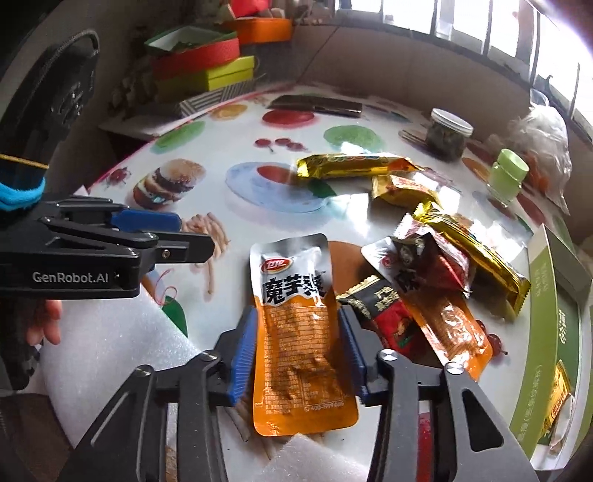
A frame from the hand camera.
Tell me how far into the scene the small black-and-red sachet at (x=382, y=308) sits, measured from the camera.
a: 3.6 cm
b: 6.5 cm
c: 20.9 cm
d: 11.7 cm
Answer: d
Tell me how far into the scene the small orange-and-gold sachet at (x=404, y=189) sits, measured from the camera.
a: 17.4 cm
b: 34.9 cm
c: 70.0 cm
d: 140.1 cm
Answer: a
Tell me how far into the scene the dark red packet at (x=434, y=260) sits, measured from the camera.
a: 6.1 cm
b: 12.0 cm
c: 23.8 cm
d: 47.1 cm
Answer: b
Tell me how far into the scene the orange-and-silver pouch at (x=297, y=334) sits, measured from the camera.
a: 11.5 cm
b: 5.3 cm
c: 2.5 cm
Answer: a
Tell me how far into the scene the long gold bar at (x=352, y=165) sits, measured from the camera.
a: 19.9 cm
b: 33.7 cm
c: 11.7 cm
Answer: a
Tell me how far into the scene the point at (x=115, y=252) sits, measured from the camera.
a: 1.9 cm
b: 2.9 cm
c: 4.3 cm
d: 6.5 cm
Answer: d
